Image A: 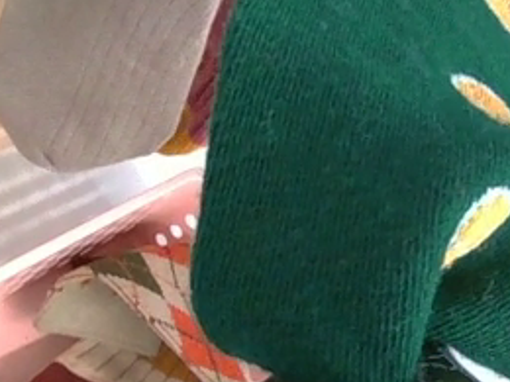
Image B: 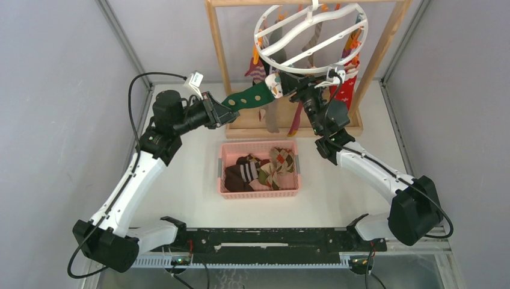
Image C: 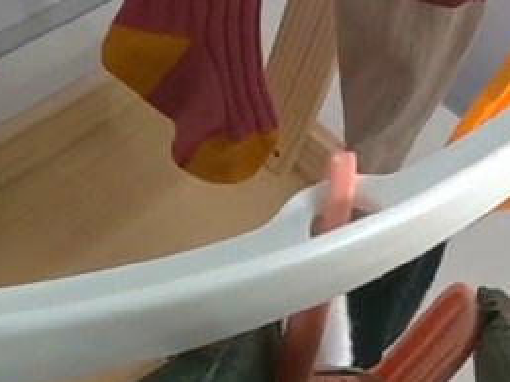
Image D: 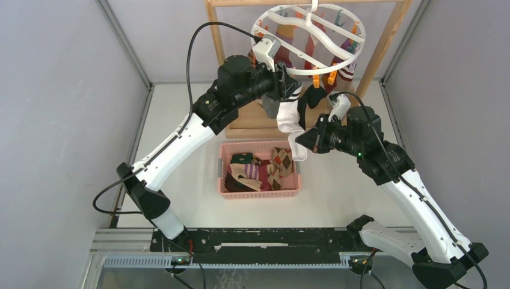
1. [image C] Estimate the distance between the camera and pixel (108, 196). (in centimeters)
64.3 centimeters
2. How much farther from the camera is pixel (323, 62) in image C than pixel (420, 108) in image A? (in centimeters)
46.0 centimeters
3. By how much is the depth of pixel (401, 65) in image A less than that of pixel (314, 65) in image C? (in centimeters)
45.9 centimeters
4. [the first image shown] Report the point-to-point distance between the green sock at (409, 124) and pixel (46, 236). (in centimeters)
40.4 centimeters
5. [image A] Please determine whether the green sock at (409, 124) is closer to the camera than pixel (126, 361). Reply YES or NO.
YES
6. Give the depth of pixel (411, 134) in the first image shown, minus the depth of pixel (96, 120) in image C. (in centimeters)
-56.3 centimeters
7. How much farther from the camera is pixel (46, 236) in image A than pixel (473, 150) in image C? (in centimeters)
36.9 centimeters
